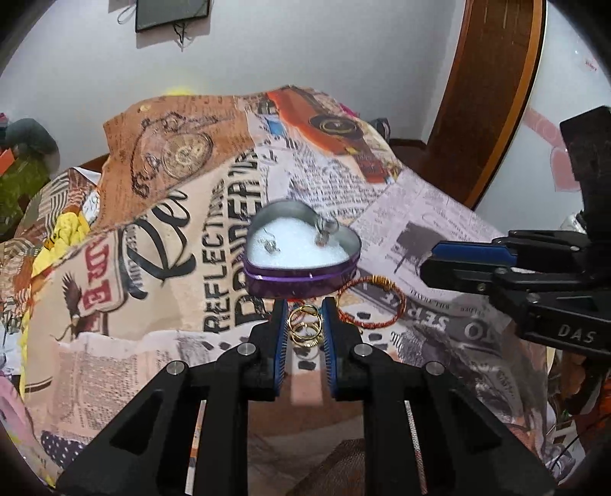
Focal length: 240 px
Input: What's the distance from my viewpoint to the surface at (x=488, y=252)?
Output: 11cm
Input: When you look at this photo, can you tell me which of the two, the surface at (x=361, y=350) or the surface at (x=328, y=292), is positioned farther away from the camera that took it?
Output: the surface at (x=328, y=292)
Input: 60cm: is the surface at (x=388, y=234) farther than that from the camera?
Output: no
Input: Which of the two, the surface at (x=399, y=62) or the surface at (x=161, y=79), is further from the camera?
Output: the surface at (x=399, y=62)
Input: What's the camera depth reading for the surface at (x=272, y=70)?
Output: 109cm
